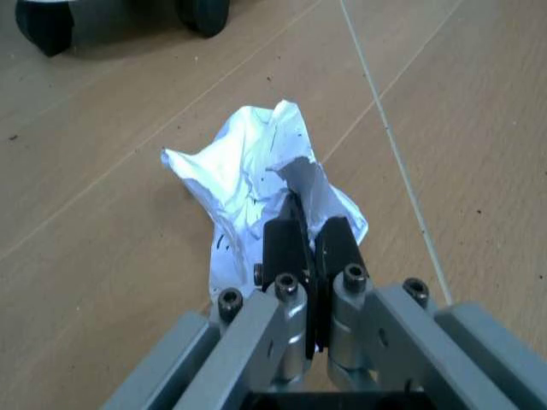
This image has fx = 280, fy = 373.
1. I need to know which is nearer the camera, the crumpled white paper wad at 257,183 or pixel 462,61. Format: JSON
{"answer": "crumpled white paper wad at 257,183"}
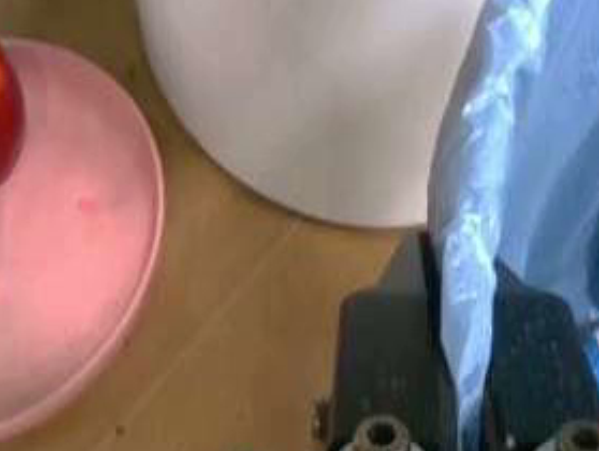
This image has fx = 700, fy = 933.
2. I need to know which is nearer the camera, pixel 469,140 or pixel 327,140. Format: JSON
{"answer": "pixel 469,140"}
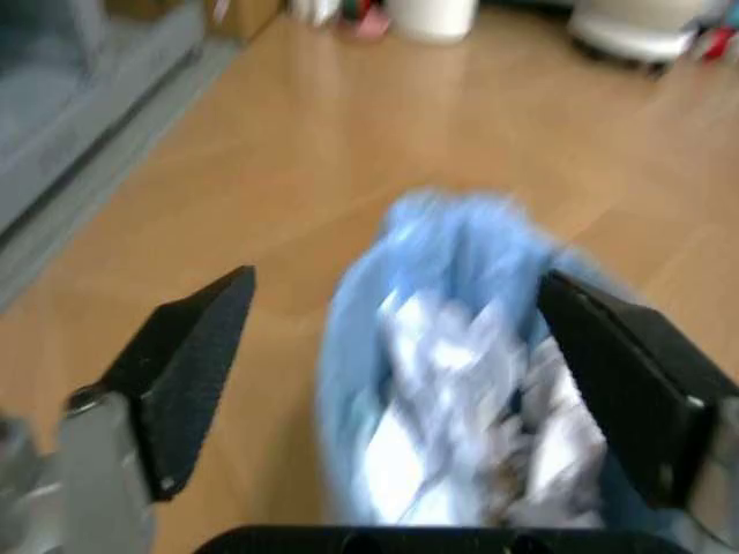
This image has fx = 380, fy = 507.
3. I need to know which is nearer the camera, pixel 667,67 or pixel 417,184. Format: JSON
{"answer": "pixel 417,184"}
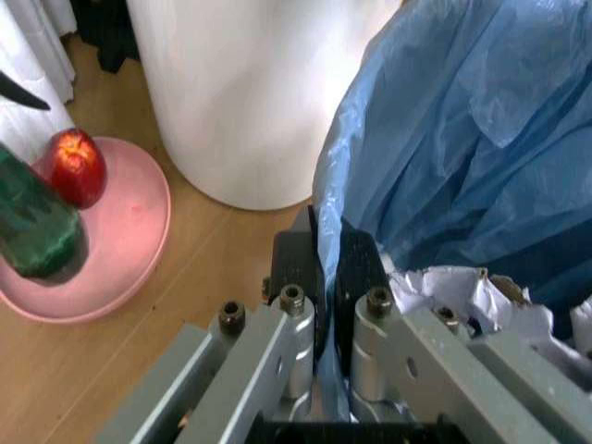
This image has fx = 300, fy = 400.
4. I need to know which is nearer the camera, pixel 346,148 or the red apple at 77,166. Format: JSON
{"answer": "pixel 346,148"}
